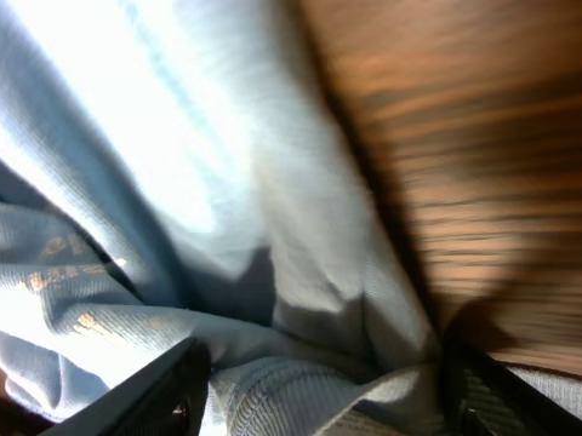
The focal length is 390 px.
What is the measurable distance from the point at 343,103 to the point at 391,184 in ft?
0.059

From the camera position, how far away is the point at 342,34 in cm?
6.3

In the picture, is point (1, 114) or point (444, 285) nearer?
point (444, 285)

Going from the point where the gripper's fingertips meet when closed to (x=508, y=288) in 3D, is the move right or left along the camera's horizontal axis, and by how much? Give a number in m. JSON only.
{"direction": "right", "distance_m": 0.037}

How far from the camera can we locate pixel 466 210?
7.1 cm

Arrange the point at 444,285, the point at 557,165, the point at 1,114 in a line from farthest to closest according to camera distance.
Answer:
1. the point at 1,114
2. the point at 444,285
3. the point at 557,165

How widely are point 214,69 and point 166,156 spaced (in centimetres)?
3.0

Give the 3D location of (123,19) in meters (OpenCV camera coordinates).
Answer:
(-0.033, -0.039, 0.080)

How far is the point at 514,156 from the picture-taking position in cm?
6.1

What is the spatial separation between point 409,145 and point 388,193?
1.1 centimetres

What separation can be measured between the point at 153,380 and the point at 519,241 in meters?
0.071

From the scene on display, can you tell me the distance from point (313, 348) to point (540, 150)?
69 millimetres

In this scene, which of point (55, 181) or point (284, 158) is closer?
point (284, 158)

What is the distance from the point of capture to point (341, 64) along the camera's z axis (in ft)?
0.217

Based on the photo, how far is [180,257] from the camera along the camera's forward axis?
0.118 meters

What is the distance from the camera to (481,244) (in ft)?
0.242

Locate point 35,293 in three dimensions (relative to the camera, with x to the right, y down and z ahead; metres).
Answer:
(-0.075, 0.023, 0.123)

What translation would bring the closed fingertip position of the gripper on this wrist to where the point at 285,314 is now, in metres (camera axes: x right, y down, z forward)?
(-0.009, -0.010, 0.006)

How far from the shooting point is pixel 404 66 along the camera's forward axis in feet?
0.201

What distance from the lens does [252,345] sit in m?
0.104

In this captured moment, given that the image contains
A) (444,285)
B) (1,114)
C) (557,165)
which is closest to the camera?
(557,165)

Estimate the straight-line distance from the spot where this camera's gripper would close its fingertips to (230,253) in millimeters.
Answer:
36

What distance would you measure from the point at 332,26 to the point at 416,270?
0.053 metres

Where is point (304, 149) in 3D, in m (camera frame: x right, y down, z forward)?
(0.003, -0.013, 0.077)

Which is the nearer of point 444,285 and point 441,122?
point 441,122

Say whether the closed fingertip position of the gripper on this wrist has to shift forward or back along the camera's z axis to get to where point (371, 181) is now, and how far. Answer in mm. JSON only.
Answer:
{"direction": "back", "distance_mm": 18}

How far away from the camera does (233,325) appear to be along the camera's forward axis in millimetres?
108
